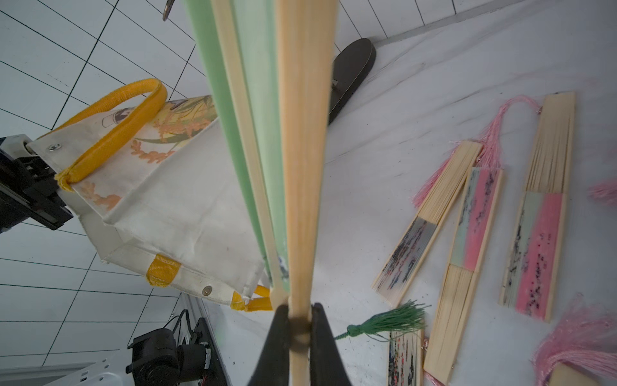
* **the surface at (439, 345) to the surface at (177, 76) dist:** 75 centimetres
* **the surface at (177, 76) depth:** 59 centimetres
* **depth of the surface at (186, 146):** 22 centimetres
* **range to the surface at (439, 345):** 22 centimetres
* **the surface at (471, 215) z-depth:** 24 centimetres
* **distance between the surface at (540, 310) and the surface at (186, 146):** 34 centimetres
